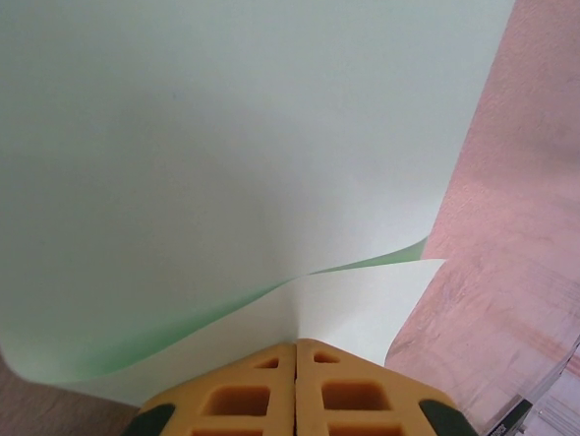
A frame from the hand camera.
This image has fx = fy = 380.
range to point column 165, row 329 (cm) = 7
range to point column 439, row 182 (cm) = 10
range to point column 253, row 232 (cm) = 7
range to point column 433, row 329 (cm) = 15
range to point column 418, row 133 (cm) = 9
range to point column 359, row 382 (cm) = 7
